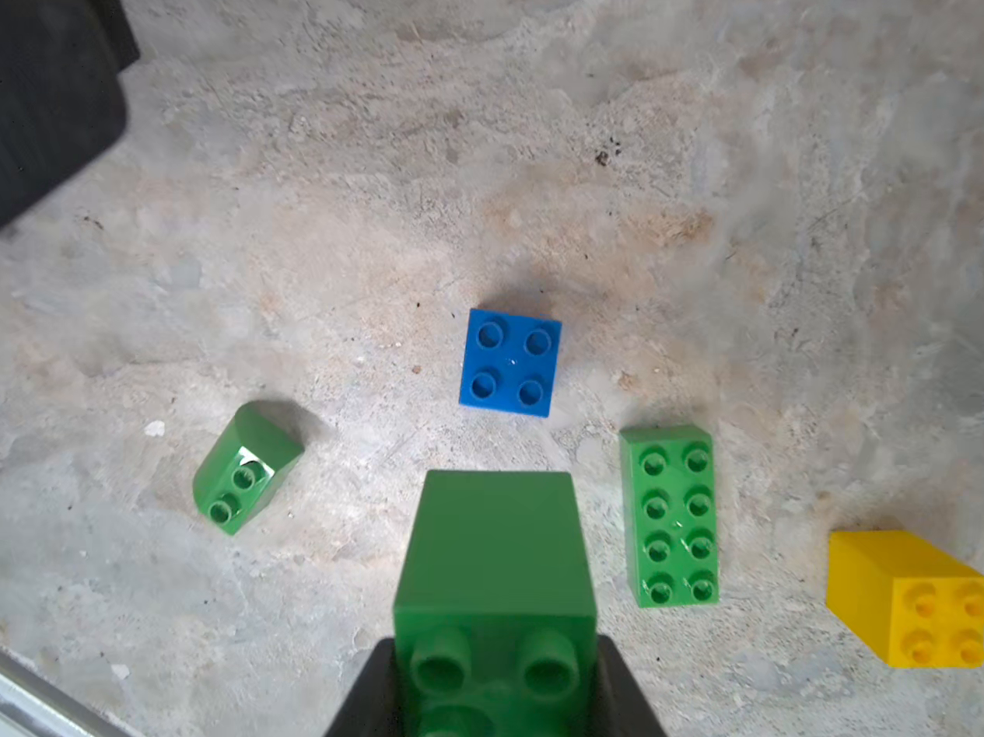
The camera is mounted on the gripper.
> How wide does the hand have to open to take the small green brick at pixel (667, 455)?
Somewhere near 1.3 inches.
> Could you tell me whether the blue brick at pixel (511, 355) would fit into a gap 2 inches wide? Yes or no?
yes
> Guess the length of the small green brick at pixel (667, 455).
Roughly 2.6 inches.
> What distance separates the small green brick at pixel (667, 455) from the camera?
Its depth is about 7.9 inches.
